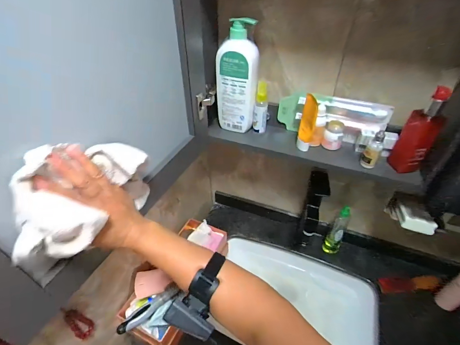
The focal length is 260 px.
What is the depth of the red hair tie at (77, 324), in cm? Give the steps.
Endpoints: (60, 309), (93, 332)
Physical span ≈ 7.4 cm
Apparent span = √((93 - 60)² + (332 - 309)²) = 40 px
Depth = focal length × physical span / apparent span = 260 × 7.4 / 40 = 48.1 cm
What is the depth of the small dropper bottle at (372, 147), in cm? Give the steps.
Endpoints: (382, 130), (363, 167)
Physical span ≈ 8.6 cm
Apparent span = √((382 - 363)² + (167 - 130)²) = 42 px
Depth = focal length × physical span / apparent span = 260 × 8.6 / 42 = 53.2 cm
